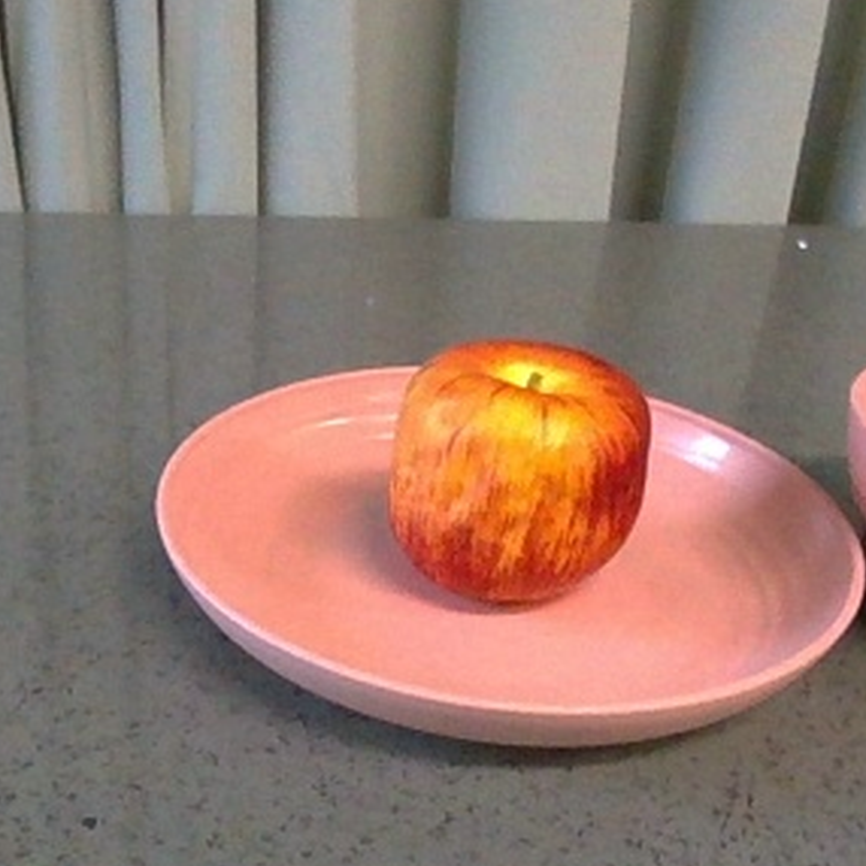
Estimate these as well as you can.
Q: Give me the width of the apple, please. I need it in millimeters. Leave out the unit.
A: 66
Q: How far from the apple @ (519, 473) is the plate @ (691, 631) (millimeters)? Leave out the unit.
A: 72
